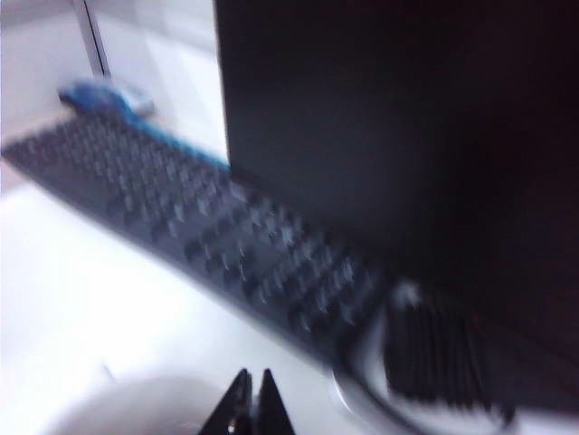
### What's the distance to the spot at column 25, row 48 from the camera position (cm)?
about 59.9 cm

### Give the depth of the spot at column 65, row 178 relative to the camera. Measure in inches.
about 16.4 in

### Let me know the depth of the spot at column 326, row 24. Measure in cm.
about 19.6 cm

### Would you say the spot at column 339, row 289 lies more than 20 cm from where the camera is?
yes

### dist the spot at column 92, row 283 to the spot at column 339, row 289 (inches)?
about 8.1 in

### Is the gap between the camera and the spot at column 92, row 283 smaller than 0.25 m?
no

